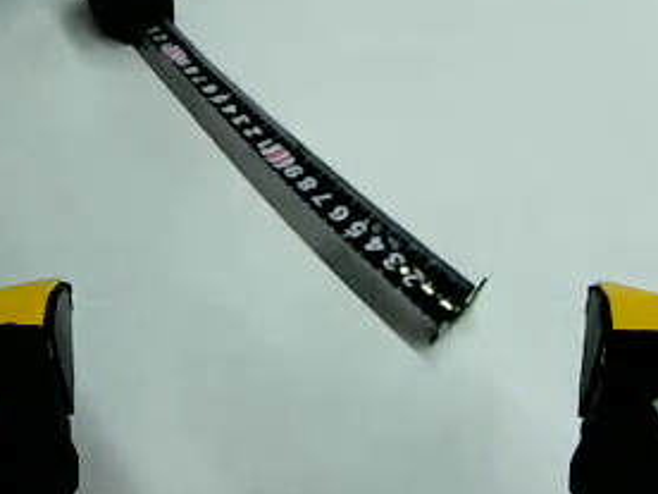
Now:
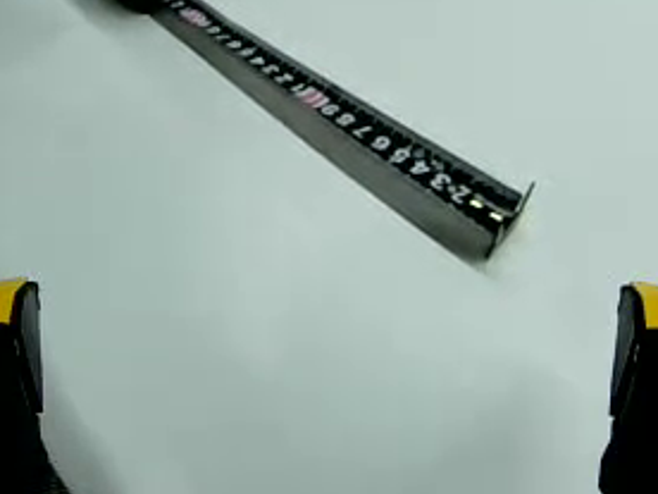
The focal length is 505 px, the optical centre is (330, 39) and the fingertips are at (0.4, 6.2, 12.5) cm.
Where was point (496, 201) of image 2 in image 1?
[448, 289]
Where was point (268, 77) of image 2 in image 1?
[237, 129]
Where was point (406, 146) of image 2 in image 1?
[364, 219]
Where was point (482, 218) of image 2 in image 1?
[431, 306]
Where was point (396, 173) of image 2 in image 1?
[349, 249]
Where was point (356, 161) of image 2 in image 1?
[313, 228]
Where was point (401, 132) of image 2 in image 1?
[361, 203]
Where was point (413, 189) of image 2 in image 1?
[364, 268]
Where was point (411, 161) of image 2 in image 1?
[367, 236]
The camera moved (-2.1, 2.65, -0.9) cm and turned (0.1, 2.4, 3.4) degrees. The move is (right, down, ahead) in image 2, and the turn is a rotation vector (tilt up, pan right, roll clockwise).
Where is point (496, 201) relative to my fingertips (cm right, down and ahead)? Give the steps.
Same point in image 1: (448, 289)
Lens distortion: too large to triangulate
Estimated depth: about 17.0 cm
Right of the camera: about 6.0 cm
Down from the camera: about 5.9 cm
Offset = (right, down, depth) - fingertips = (6.0, 5.9, 17.0) - (0.4, 6.2, 12.5) = (5.6, -0.3, 4.5) cm
Would the fingertips close on that exact spot? no
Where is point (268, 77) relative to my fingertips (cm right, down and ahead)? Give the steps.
Same point in image 1: (237, 129)
Lens distortion: small
Corrected for the turn = (237, 129) rotated by (-0.1, -2.4, -3.4) degrees = (221, 137)
Parallax in y = 137 - 77 = 60 px
Pixels from centre = 137 - 39 = 98 px
Depth = (focal length * move down - pixels from centre * move ahead) / parallax = (505 * 2.65 - 98 * (-0.9)) / 60 = (1338.25 - (-88.2)) / 60 = 1426.45 / 60 = 23.8 cm
Right of the camera = (x - centre x) * depth / focal length = (268 - 330) * 23.8 / 505 = -2.9 cm
Down from the camera = (y - centre y) * depth / focal length = (77 - 39) * 23.8 / 505 = 1.8 cm
Offset = (right, down, depth) - fingertips = (-2.9, 1.8, 23.8) - (0.4, 6.2, 12.5) = (-3.3, -4.4, 11.3) cm
Would the fingertips close on that exact spot? no
